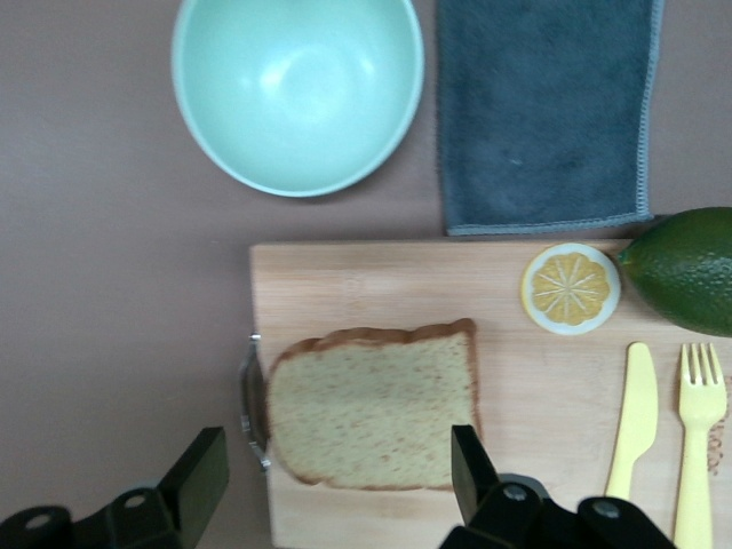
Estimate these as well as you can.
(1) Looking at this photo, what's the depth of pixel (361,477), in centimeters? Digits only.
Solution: 30.9
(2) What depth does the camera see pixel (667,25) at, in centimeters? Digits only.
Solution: 25.2
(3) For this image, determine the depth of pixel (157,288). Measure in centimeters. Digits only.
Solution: 32.3
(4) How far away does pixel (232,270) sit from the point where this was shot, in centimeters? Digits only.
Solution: 31.4
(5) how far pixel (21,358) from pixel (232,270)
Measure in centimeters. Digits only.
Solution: 19.6
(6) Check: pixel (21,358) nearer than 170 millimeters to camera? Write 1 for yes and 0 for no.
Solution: 0
